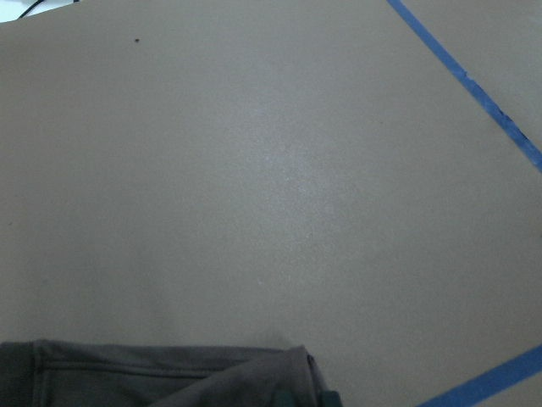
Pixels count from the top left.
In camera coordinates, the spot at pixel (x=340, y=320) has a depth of 21 centimetres.
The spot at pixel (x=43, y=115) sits 29 centimetres from the camera.
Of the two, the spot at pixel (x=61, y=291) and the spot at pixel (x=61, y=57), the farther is the spot at pixel (x=61, y=57).
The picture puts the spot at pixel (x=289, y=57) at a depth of 31 centimetres.
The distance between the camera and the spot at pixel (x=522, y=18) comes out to 33 centimetres.
